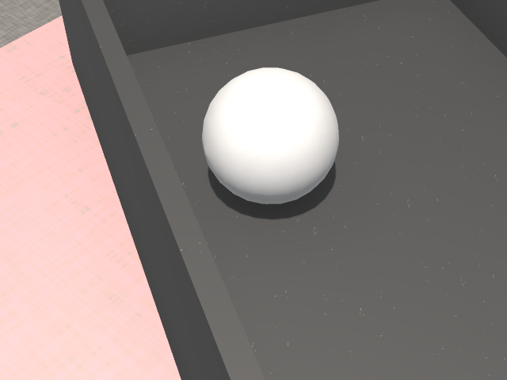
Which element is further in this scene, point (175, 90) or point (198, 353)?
point (175, 90)

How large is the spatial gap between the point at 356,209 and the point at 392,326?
70 mm

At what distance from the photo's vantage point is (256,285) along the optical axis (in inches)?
13.94

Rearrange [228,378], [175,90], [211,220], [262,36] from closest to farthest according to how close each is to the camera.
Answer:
1. [228,378]
2. [211,220]
3. [175,90]
4. [262,36]

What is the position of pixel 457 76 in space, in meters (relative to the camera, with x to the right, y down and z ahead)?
(0.123, -0.068, 0.459)

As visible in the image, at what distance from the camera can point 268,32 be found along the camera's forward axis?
0.49m

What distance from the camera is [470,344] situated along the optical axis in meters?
0.33

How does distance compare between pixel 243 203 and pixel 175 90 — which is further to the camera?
pixel 175 90

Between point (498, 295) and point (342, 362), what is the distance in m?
0.08

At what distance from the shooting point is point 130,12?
1.488 feet

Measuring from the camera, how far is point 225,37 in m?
0.49

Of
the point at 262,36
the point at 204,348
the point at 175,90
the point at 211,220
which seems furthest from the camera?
the point at 262,36

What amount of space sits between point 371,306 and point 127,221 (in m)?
0.13

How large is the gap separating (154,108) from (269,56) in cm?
8.3

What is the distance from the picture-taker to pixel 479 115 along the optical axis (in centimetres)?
43.5

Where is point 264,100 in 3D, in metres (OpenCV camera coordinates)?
(0.005, -0.041, 0.345)

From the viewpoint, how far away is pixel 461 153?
1.357 feet

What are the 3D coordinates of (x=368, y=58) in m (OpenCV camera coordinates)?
(0.071, -0.081, 0.471)

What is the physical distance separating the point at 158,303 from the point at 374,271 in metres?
0.10

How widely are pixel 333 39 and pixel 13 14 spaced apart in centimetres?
148.7

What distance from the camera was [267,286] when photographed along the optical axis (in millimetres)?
354

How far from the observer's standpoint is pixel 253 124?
0.34m
